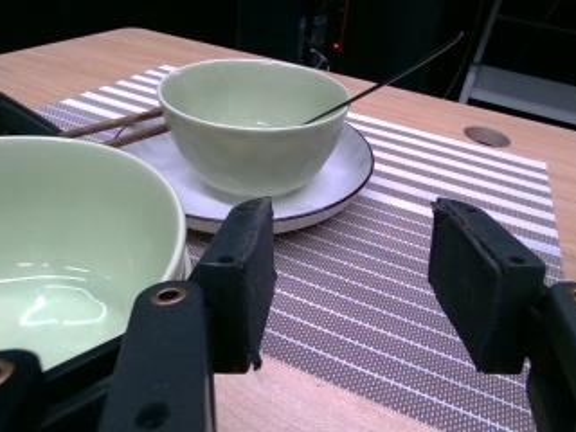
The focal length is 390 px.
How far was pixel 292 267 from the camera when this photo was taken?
9.09 inches

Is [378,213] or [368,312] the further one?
[378,213]

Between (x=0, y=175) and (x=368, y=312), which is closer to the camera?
(x=0, y=175)

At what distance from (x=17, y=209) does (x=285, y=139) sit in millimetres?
123

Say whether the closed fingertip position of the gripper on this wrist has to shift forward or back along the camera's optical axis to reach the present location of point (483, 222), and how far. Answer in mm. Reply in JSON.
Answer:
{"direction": "back", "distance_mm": 26}

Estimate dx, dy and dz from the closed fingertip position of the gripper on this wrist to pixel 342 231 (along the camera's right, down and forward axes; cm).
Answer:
(1.9, 0.4, 14.8)

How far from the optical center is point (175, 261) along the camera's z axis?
0.09 meters

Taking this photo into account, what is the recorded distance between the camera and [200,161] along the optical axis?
0.763 feet

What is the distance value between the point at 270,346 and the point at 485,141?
0.32 metres

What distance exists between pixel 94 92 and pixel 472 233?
428 millimetres

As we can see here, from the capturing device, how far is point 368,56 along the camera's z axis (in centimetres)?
182.0

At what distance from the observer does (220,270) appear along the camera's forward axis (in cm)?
7.2

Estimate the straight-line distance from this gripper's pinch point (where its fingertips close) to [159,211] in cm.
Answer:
7.2

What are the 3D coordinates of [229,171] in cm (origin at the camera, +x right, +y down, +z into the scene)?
(-3.3, -2.5, 22.9)

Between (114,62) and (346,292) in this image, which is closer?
(346,292)

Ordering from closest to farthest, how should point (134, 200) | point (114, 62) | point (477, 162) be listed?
point (134, 200), point (477, 162), point (114, 62)

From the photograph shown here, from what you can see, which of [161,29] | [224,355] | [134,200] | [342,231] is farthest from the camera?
[161,29]

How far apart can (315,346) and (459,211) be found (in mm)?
120

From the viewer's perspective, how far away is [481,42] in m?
1.51

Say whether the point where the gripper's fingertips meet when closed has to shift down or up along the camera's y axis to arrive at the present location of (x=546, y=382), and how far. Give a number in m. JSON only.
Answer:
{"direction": "down", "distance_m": 0.022}

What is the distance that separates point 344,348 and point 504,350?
12.3 cm

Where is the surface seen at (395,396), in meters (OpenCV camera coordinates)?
(0.048, 0.081, 0.170)

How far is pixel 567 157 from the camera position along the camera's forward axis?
37.4 cm

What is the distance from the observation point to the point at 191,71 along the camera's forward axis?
27.8 cm

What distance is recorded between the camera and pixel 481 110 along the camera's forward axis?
0.46 m

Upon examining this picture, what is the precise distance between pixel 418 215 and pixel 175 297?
0.24 m

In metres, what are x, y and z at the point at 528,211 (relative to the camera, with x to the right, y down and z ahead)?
(0.188, -0.004, 0.291)
